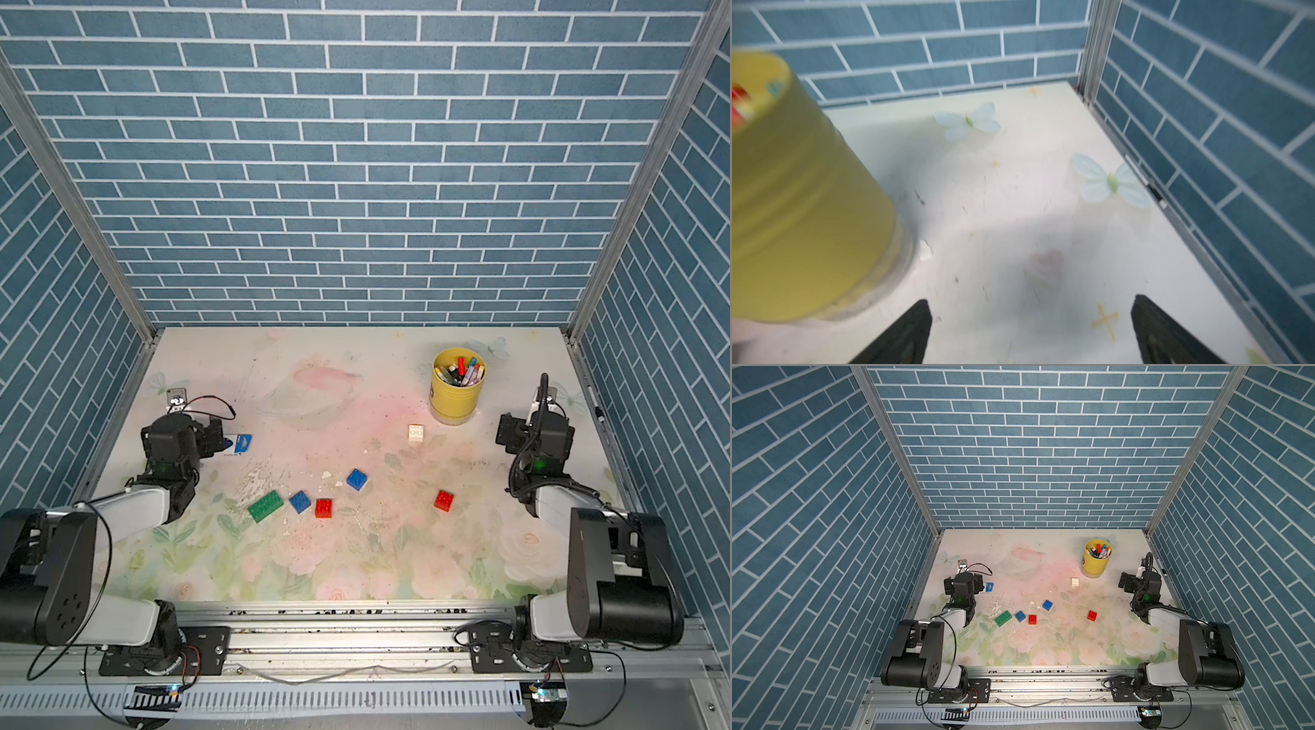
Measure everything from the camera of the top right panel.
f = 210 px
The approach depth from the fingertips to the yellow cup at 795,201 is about 2.3 cm.
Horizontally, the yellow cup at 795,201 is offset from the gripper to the left.
